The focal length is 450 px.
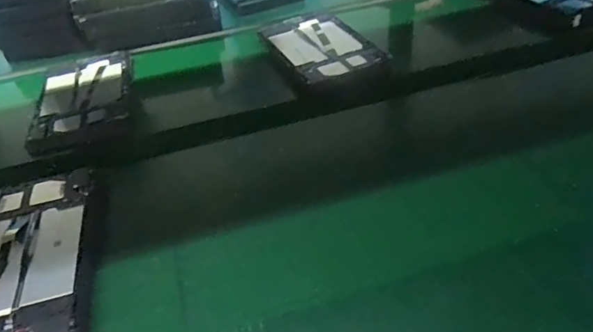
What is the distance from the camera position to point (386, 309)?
429 millimetres

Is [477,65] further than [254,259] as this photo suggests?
Yes

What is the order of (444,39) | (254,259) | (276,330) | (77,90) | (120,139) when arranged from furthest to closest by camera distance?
1. (444,39)
2. (77,90)
3. (120,139)
4. (254,259)
5. (276,330)

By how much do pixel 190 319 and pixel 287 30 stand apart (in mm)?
598

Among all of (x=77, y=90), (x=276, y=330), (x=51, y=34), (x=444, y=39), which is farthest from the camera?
(x=444, y=39)

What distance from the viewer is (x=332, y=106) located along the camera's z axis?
714 millimetres

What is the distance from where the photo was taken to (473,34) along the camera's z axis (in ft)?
3.381

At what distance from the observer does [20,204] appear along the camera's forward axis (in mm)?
546

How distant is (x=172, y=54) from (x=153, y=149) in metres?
0.289

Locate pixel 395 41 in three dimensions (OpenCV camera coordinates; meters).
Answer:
(0.237, -0.300, 1.082)

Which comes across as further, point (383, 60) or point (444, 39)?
point (444, 39)

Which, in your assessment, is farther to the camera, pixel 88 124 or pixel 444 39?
pixel 444 39

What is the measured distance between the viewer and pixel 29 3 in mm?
806

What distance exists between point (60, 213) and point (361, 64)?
19.54 inches

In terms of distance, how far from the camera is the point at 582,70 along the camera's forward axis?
627 mm

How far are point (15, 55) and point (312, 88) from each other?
59.8 cm

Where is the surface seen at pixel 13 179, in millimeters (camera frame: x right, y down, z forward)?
(-388, 18, 610)

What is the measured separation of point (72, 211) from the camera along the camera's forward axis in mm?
524

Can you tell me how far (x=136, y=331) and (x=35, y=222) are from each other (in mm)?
201

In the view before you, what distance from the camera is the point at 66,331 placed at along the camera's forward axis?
1.374ft

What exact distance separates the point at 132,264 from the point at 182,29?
542mm

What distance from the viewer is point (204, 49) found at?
900 mm

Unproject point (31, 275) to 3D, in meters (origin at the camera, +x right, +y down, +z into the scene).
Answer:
(-0.279, 0.116, 0.467)
